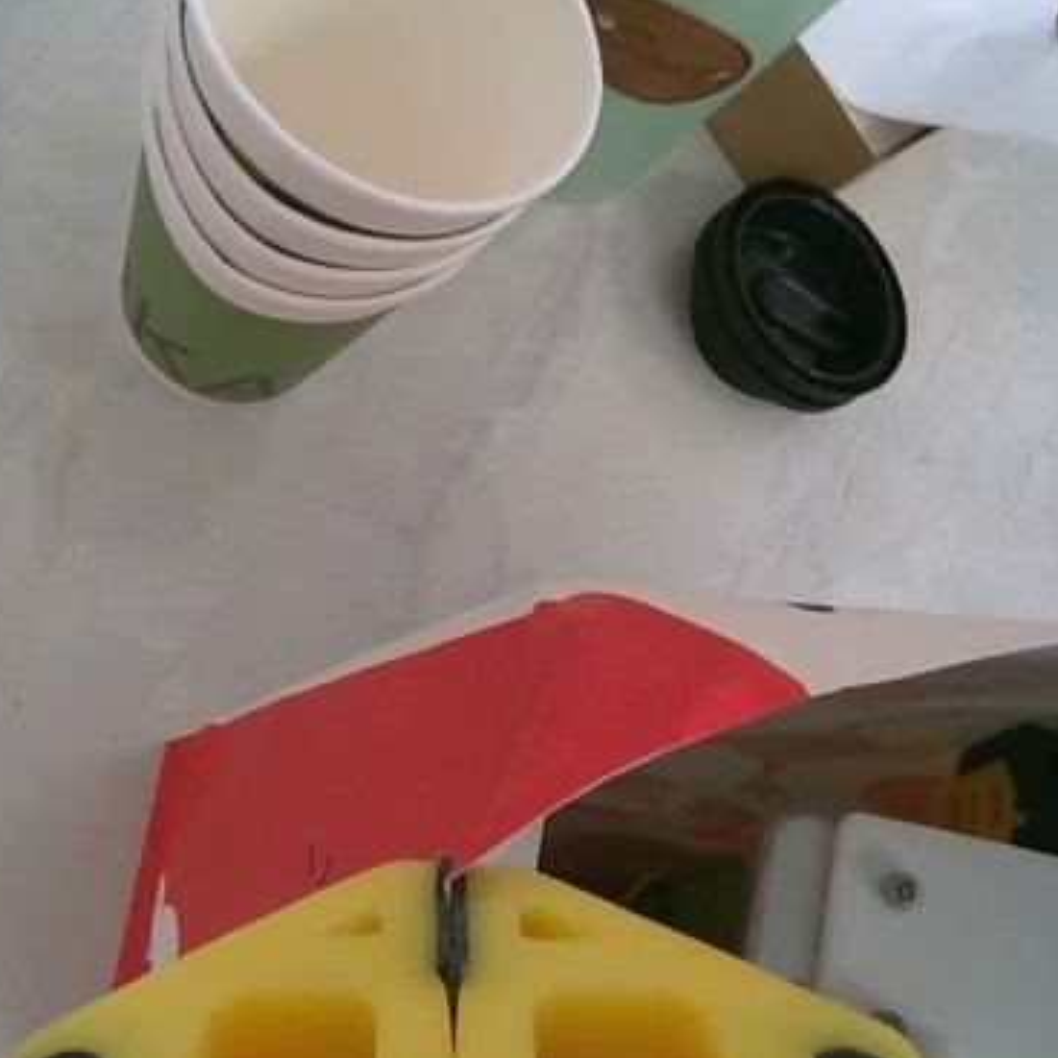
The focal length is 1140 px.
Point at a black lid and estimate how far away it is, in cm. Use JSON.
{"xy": [794, 304], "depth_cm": 43.9}
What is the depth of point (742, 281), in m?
0.41
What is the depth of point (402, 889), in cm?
8.4
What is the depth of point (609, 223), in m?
0.44
